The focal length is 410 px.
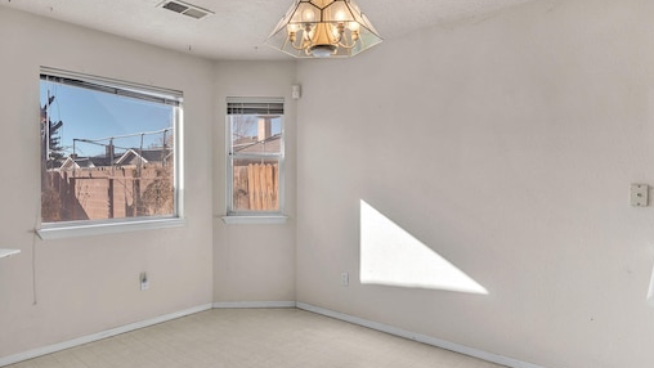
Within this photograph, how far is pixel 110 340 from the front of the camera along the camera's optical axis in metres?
3.18

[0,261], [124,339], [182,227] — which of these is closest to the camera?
[0,261]

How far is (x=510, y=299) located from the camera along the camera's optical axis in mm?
2931

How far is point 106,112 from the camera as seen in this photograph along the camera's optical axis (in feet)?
11.1

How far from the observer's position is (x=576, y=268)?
8.88 ft

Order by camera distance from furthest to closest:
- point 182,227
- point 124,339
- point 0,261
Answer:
point 182,227 > point 124,339 > point 0,261

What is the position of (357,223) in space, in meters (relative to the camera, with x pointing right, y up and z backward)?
(0.27, -0.36, -3.73)

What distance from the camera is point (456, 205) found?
3.18 m

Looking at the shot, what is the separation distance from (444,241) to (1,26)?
3548 millimetres

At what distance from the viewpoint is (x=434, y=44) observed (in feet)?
10.7

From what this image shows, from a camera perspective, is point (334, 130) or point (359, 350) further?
point (334, 130)

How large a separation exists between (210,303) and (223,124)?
6.01 ft

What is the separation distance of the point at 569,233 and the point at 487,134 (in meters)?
0.85

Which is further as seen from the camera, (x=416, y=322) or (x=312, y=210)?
(x=312, y=210)

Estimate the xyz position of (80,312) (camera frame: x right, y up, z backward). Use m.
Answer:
(-1.97, -1.02, -3.09)

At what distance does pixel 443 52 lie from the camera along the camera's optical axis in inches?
127

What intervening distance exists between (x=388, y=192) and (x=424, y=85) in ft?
3.01

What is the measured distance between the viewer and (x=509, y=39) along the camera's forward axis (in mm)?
2937

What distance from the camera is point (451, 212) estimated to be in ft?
10.5

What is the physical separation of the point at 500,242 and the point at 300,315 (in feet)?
6.37

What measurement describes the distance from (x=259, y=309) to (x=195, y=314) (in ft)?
2.07

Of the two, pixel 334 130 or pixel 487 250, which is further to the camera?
pixel 334 130

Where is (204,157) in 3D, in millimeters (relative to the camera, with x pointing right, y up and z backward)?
(-1229, 261, -3980)
